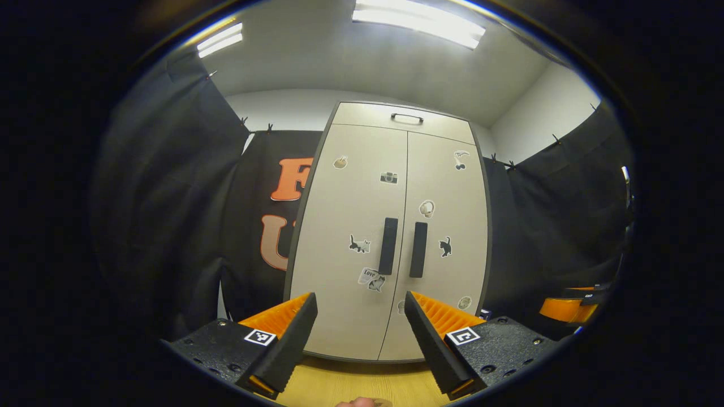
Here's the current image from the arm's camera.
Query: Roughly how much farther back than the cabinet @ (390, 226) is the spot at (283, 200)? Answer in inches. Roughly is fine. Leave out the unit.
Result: 21
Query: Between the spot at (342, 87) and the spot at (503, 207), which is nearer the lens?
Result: spot at (503, 207)
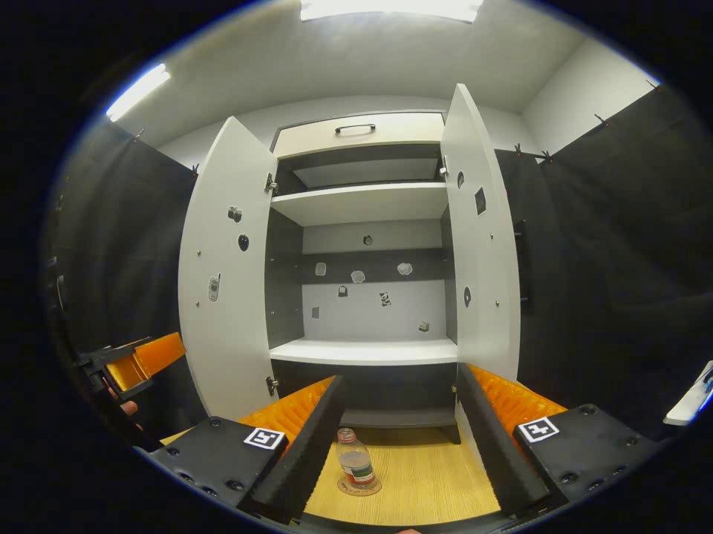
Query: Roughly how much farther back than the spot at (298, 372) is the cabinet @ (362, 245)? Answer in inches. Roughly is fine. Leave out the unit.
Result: 6
